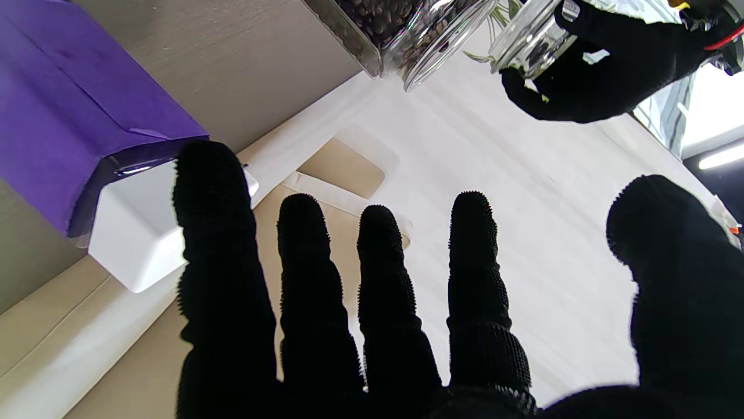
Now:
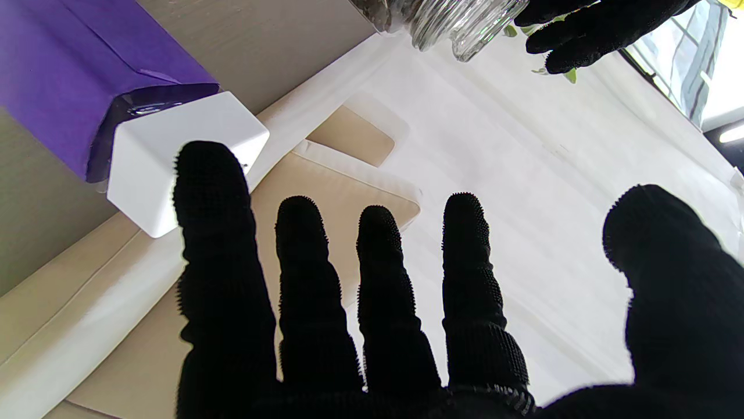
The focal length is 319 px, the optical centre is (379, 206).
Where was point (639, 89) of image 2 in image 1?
[621, 121]
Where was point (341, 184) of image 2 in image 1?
[331, 216]
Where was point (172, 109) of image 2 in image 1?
[160, 166]
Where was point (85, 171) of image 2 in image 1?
[66, 228]
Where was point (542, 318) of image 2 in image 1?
[534, 351]
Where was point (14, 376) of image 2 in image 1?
out of view
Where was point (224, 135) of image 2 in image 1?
hidden
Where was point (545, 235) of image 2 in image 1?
[534, 266]
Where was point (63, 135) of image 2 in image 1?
[46, 192]
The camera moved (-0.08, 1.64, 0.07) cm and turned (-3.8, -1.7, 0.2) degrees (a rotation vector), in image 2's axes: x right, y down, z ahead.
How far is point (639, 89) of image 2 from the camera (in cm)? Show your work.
In image 1: (621, 121)
Lens distortion: small
With the camera's turn undone = (621, 121) rotated by (3.8, 1.7, -0.2) degrees = (641, 95)
Parallax in y = 95 - 89 = 6 px, too small to triangulate
Estimated depth: about 81.4 cm
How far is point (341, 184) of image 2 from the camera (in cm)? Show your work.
In image 1: (331, 216)
Lens distortion: small
With the camera's turn undone = (331, 216) rotated by (3.8, 1.7, -0.2) degrees = (341, 195)
Parallax in y = 195 - 184 = 11 px
Pixels from centre = 195 - 206 = -11 px
Depth = (focal length * move down - pixels from centre * move ahead) / parallax = (319 * 1.64 - (-11) * 0.07) / 11 = (523.16 - (-0.77)) / 11 = 523.93 / 11 = 47.6 cm
